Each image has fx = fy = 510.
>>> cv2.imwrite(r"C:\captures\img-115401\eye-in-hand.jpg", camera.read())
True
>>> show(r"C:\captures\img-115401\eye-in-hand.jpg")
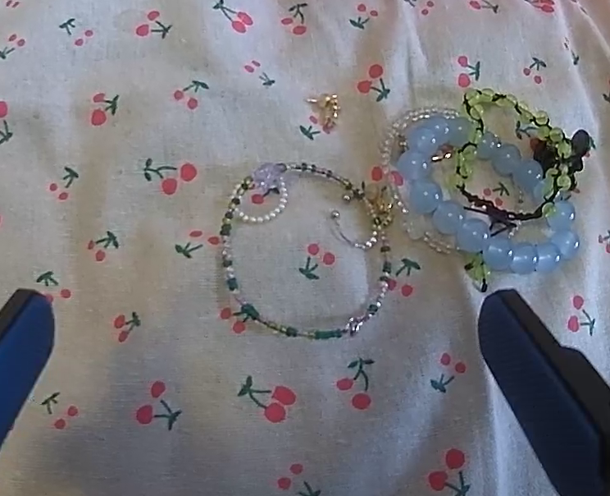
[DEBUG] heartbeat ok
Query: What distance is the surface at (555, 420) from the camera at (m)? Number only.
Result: 0.078
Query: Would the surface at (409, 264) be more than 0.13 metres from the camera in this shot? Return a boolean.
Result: true
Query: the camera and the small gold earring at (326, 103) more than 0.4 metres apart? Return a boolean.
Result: false
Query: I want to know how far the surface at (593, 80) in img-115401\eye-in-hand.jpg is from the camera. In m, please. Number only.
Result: 0.202
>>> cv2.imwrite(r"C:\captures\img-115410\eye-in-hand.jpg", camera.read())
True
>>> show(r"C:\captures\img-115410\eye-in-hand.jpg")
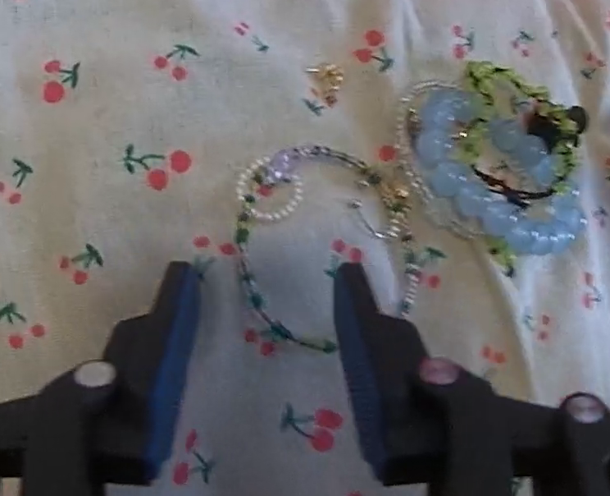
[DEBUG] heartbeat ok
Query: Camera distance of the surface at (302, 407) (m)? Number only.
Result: 0.131
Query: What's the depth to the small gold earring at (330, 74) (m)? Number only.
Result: 0.159
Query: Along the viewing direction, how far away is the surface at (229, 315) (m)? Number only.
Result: 0.131
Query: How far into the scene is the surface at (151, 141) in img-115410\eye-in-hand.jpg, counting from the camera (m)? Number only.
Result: 0.133
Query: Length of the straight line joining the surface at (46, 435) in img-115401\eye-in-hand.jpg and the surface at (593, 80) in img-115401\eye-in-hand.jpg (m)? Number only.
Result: 0.266
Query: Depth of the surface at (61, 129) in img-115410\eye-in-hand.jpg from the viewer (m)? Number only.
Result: 0.125
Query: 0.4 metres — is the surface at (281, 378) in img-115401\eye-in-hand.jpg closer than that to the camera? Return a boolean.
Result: true
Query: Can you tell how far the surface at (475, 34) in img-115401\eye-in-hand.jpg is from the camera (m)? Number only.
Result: 0.201
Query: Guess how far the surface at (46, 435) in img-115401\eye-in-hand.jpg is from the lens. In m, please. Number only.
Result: 0.142
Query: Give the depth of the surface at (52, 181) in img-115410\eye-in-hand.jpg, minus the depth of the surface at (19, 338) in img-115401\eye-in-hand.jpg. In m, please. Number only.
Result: 0.031
